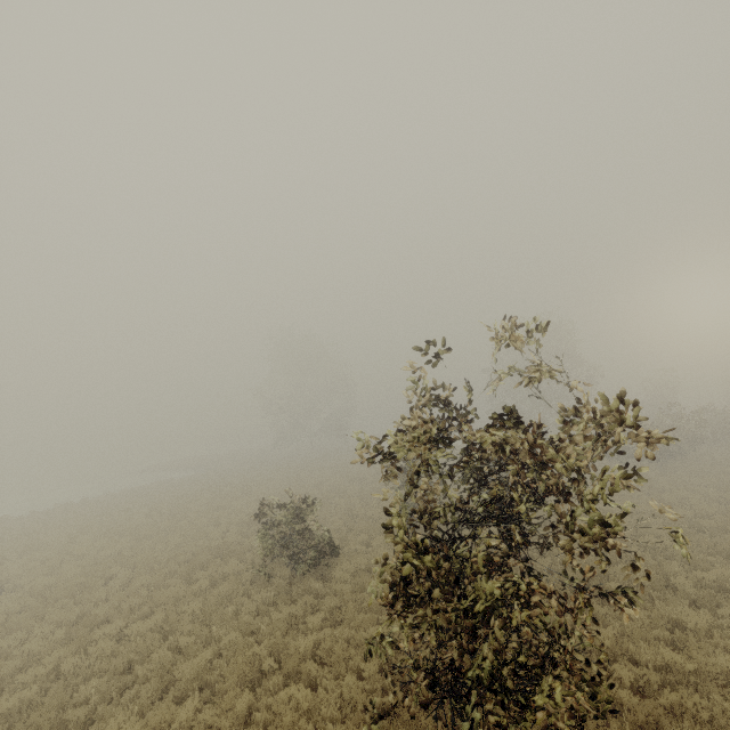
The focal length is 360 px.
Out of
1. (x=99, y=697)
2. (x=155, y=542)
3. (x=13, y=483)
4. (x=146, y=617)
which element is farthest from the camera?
(x=13, y=483)

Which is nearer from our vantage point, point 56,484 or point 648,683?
point 648,683

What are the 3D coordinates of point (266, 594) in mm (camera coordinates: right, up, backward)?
(-3168, -7379, -11719)

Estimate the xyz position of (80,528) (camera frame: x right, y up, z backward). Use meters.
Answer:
(-17.14, -9.86, -21.98)

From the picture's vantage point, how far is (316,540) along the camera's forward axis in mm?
13094

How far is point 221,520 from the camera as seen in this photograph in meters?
20.3

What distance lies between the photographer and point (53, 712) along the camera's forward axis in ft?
23.6

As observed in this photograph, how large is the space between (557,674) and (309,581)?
30.4 feet

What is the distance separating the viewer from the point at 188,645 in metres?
9.63

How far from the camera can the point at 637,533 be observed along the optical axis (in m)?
14.3

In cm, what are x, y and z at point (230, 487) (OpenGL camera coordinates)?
(-1089, -996, -2966)

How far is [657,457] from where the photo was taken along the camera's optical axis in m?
25.2

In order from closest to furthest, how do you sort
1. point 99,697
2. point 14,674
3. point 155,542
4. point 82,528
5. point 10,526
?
point 99,697 < point 14,674 < point 155,542 < point 82,528 < point 10,526

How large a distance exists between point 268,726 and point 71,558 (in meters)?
15.6

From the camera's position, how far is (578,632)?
4.98 metres

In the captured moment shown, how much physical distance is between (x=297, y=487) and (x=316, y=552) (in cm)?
1579

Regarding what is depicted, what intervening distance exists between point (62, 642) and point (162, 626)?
285cm

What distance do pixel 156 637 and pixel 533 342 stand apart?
39.9ft

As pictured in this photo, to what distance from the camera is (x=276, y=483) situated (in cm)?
3047

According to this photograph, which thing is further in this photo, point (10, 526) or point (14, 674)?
point (10, 526)

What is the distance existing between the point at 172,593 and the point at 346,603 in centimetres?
594

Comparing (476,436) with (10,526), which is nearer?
(476,436)
